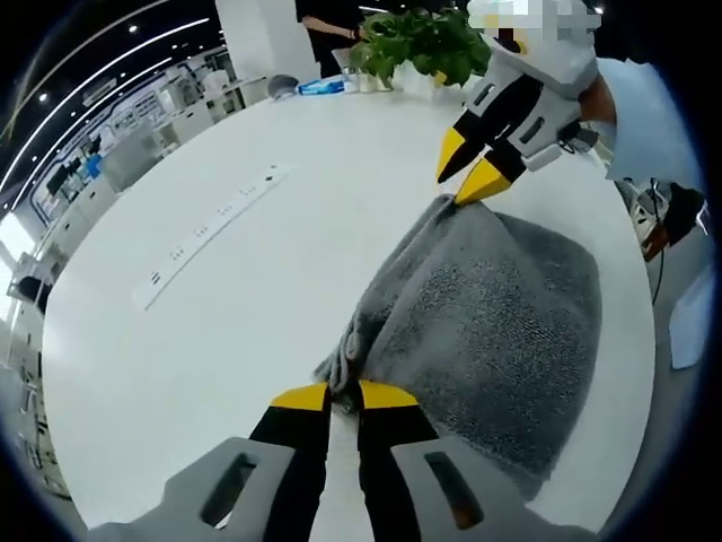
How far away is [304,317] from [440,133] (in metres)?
0.375

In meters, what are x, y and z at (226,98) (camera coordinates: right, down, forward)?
(-2.028, -2.799, 2.605)

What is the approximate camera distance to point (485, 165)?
14.3cm

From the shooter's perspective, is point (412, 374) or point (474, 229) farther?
point (474, 229)

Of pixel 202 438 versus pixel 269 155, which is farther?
pixel 269 155

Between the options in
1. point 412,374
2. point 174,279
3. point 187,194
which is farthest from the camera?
point 187,194

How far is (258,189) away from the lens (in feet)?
0.942

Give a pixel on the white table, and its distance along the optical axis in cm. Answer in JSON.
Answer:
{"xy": [226, 316], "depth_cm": 18.1}

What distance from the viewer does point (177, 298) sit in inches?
7.80

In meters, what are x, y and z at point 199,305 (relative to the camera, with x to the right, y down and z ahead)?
(-0.146, 0.028, 0.190)

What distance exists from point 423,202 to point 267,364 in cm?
20.9

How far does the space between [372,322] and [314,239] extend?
0.373ft

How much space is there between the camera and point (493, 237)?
13.7cm

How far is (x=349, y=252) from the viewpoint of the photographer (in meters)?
0.207

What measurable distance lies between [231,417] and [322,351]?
8.5 centimetres

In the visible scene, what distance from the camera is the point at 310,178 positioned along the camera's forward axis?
0.283 metres

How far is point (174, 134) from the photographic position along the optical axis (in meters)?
1.514

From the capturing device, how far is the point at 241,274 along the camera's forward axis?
0.206 metres
